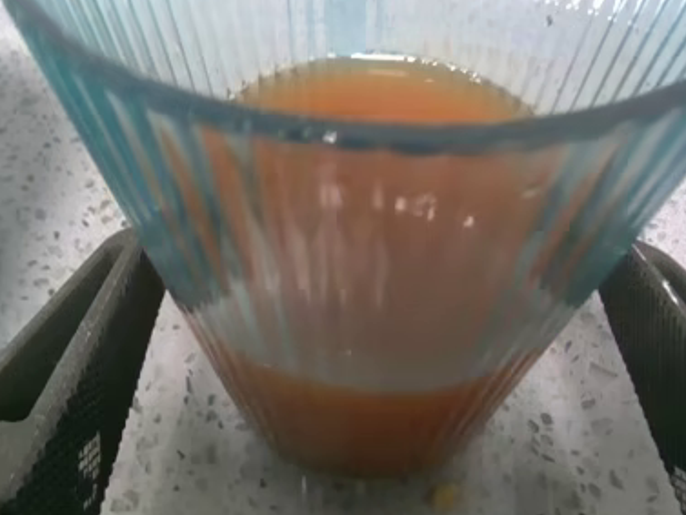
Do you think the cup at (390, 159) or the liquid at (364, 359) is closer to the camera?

It's the cup.

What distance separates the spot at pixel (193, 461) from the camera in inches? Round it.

The spot at pixel (193, 461) sits about 5 inches away.

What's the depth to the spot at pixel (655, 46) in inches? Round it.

Approximately 3 inches.

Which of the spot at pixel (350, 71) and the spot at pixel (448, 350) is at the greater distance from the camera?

I'd go with the spot at pixel (350, 71).

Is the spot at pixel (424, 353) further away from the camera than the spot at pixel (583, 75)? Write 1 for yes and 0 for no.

0

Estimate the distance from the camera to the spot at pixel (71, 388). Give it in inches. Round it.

Somewhere near 3 inches.

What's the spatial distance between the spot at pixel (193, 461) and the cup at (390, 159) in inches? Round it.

I'd say 4 inches.

